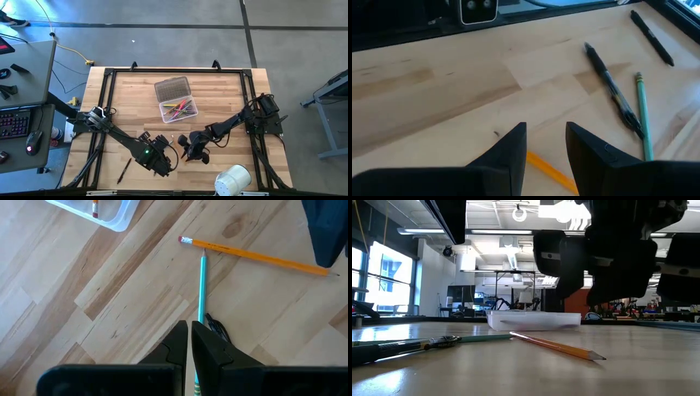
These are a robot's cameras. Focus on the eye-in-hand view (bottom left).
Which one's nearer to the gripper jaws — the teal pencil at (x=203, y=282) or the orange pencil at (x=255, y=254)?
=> teal pencil
